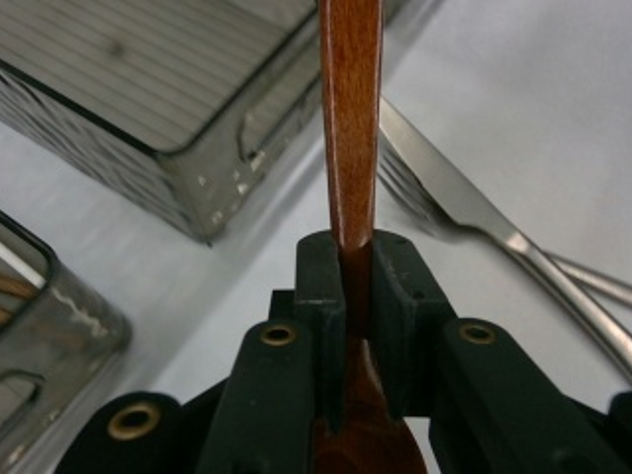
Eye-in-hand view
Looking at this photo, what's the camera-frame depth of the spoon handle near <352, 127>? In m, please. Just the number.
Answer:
0.083
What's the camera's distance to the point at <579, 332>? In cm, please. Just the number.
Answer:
20.4
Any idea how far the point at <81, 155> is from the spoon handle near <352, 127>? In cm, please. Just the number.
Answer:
16.6
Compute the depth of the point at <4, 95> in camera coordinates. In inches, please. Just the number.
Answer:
7.4
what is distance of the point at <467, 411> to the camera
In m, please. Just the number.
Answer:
0.058
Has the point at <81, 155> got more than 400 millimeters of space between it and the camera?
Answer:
No
